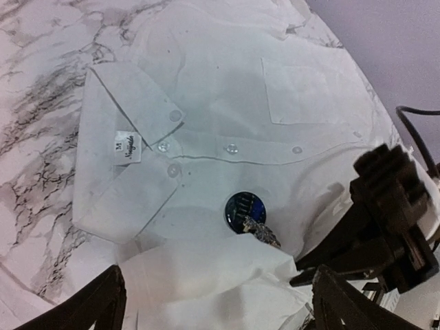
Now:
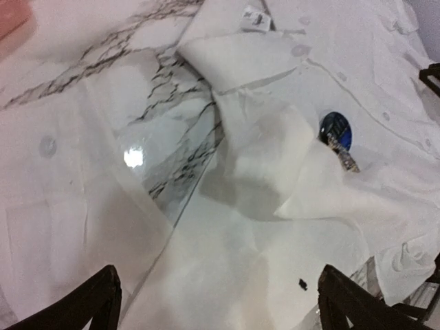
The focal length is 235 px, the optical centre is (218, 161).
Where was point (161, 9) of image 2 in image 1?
[7, 140]
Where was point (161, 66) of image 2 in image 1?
[17, 196]
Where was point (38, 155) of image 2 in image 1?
out of view
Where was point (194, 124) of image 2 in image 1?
[51, 237]
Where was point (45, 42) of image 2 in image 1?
out of view
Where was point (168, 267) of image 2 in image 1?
out of view
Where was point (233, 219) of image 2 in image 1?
hidden
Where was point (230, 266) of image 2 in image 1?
out of view
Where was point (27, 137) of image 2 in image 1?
out of view
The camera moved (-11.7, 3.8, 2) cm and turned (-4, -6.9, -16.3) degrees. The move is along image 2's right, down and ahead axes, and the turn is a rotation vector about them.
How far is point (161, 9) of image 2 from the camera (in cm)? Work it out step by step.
Match in image 1: (7, 140)
Lens distortion: too large to triangulate
Depth: about 15.7 cm
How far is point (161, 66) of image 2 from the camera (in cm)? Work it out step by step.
Match in image 1: (17, 196)
Lens distortion: too large to triangulate
Depth: about 15.2 cm
